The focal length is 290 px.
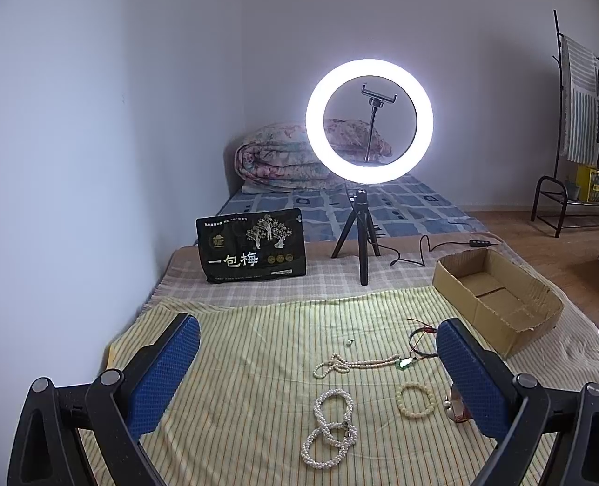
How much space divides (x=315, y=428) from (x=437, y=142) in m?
1.891

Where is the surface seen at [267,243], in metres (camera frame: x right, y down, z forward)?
(-0.070, 0.001, 0.626)

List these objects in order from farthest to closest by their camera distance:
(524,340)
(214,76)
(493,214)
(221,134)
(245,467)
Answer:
1. (493,214)
2. (221,134)
3. (214,76)
4. (524,340)
5. (245,467)

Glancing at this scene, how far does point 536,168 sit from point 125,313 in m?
2.692

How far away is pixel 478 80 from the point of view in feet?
4.772

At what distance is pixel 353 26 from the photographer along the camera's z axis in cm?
137.0

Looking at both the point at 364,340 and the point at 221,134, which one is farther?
the point at 221,134

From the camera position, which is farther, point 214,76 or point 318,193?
point 318,193

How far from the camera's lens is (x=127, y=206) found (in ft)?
1.716

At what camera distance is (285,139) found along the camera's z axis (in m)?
1.230

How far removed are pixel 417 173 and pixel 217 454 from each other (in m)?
1.920

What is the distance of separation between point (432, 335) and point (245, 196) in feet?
3.525

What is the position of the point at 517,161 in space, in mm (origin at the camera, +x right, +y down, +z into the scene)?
(1686, -632, 1691)

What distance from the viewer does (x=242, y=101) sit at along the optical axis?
1566mm

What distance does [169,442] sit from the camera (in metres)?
0.277

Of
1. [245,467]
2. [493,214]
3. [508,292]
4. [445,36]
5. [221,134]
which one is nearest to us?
[245,467]

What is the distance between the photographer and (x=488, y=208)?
1882mm

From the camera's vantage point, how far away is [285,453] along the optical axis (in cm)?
28.0

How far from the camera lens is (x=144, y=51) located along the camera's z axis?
49.2cm

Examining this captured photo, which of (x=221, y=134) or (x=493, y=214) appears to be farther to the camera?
(x=493, y=214)

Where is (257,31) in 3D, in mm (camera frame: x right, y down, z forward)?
(-277, -1290, 1394)

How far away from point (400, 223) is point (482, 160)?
136.8 centimetres

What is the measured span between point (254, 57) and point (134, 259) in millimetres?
1488
